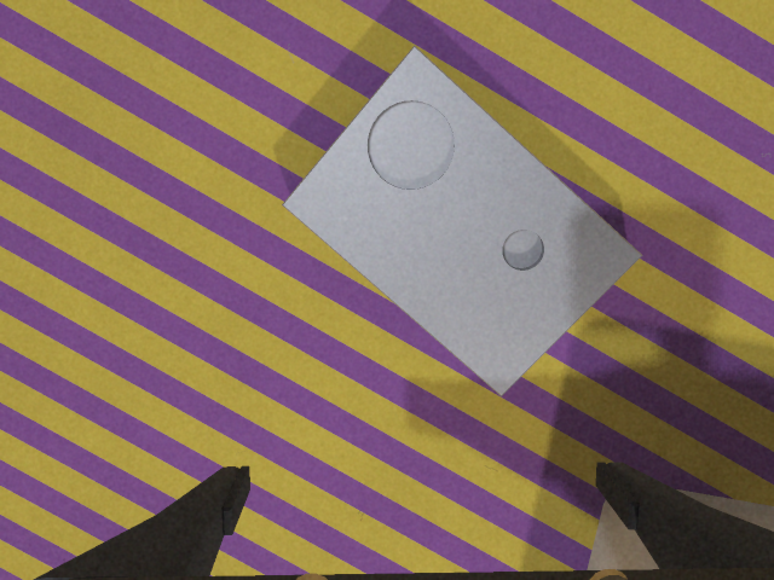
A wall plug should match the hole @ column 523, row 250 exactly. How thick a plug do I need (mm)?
15
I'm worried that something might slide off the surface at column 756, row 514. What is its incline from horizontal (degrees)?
90
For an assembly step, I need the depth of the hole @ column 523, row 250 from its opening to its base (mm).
5
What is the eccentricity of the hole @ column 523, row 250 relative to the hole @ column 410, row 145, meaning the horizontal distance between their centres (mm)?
55
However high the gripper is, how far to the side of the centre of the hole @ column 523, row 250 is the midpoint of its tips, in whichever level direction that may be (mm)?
43
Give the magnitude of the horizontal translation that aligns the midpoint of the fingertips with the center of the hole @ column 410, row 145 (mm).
64
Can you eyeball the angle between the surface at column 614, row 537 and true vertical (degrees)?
0
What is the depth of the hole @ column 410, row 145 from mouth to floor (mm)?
3
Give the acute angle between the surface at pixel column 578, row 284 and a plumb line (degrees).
90
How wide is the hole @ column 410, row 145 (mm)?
31
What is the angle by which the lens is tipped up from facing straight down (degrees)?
13
